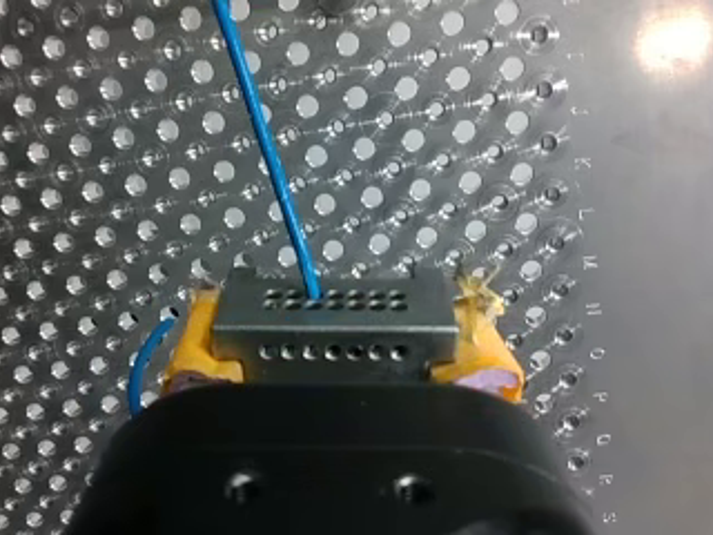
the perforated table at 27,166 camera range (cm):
31.1
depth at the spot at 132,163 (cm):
31.3
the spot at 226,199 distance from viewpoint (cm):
31.8
